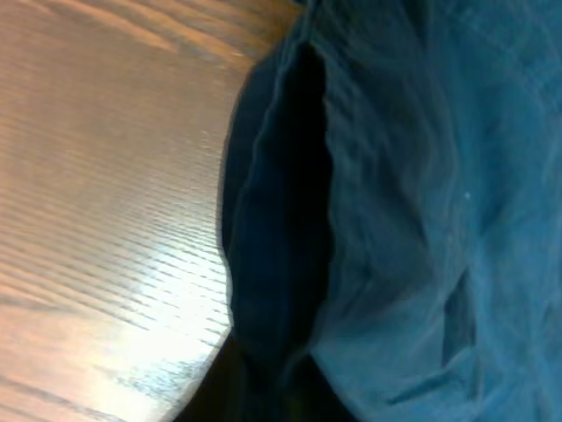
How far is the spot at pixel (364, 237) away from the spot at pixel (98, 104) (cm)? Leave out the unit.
18.8
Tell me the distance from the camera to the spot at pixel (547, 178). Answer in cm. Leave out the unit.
25.2
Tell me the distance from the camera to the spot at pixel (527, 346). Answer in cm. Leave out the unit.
26.5
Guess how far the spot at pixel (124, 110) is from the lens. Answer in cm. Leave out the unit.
23.3
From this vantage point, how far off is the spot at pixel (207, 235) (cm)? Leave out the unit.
24.7
